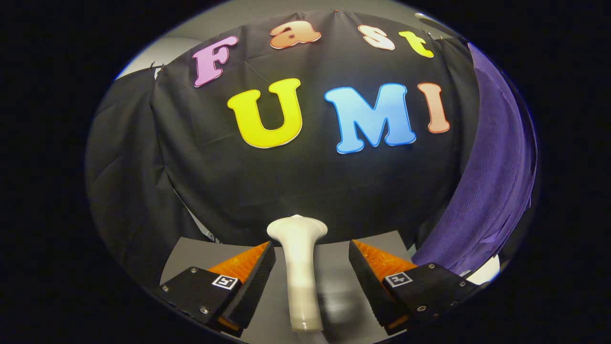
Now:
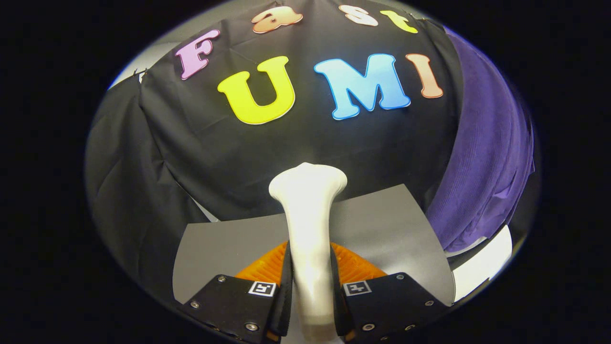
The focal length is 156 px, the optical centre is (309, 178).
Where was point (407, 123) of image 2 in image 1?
[410, 160]
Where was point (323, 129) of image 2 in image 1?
[326, 161]
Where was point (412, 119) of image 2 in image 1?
[415, 155]
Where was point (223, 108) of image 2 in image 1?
[230, 125]
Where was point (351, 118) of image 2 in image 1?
[354, 153]
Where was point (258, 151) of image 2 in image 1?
[258, 175]
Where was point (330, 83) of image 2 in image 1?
[338, 114]
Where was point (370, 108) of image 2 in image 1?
[375, 143]
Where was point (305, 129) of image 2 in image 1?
[308, 159]
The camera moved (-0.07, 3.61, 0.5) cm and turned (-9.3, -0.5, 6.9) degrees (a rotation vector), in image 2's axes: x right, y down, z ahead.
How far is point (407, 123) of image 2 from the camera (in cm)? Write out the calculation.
Same point in image 1: (410, 160)
Lens distortion: too large to triangulate
Estimated depth ≈ 54.9 cm
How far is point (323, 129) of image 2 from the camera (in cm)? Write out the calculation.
Same point in image 1: (326, 161)
Lens distortion: too large to triangulate
Estimated depth ≈ 59.7 cm
